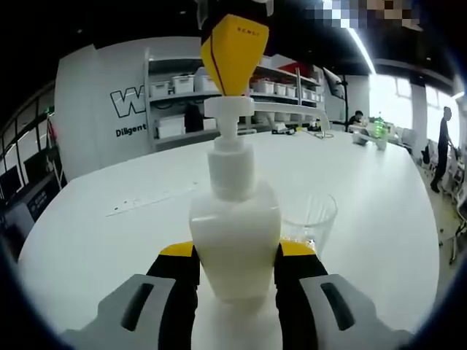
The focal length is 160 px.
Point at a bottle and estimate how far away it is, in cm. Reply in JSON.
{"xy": [236, 218], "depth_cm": 8.4}
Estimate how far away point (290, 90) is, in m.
2.871
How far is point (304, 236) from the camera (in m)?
0.115
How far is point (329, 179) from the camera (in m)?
0.389
